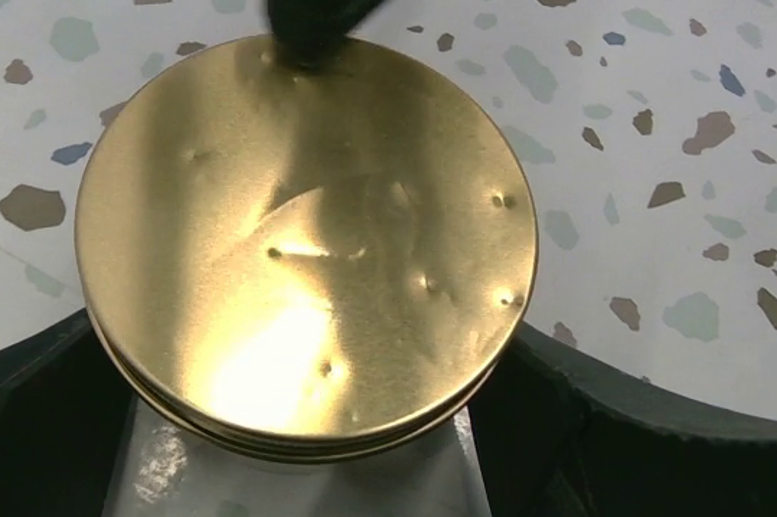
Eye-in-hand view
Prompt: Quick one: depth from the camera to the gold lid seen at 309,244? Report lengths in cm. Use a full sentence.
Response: The range from the camera to the gold lid seen at 309,244 is 9.4 centimeters.

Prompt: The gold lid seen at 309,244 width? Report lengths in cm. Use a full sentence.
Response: A grasp on the gold lid seen at 309,244 requires a jaw opening of about 7.8 centimeters.

